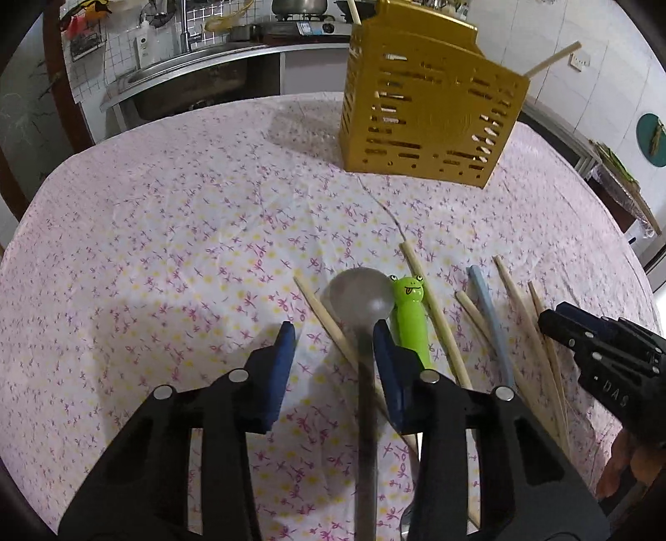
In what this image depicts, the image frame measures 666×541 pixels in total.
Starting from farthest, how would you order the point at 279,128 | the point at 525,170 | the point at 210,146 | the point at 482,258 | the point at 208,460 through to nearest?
the point at 525,170 > the point at 279,128 > the point at 210,146 > the point at 482,258 > the point at 208,460

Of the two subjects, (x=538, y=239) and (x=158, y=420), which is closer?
(x=158, y=420)

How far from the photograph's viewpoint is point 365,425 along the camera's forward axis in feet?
0.352

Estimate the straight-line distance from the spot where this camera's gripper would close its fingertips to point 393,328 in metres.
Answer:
0.035

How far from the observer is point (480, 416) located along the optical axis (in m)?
0.063

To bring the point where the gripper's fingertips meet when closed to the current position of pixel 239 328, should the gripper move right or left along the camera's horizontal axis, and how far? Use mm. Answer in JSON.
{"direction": "left", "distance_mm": 50}

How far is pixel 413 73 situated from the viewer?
0.464ft

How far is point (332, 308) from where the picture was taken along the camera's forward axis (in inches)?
5.59

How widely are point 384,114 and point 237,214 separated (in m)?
0.135

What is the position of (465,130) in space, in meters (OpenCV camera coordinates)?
(0.114, -0.117, 0.179)

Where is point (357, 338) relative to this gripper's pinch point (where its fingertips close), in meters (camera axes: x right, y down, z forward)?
(0.013, 0.004, 0.002)

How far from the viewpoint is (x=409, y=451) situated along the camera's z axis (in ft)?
0.329

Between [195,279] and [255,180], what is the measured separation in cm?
9.7

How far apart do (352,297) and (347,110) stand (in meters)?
0.164

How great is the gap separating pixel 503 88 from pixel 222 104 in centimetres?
35.1

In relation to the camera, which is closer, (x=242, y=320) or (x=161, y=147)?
(x=242, y=320)

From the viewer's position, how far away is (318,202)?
0.612 feet

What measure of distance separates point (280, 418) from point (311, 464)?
28 millimetres

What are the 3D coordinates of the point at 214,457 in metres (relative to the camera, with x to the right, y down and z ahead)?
(-0.029, 0.047, 0.045)

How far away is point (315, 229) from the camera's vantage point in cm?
17.2

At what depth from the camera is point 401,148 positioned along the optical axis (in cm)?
19.7

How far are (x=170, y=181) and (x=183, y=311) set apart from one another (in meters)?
0.135

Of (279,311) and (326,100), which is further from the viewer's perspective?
(326,100)

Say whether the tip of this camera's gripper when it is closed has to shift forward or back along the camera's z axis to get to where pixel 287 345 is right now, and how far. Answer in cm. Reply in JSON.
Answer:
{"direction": "back", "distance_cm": 2.6}

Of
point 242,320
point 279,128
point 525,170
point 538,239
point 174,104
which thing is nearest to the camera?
point 242,320

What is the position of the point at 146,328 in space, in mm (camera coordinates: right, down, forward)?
(-111, 38, 120)

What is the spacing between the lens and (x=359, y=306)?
0.138m
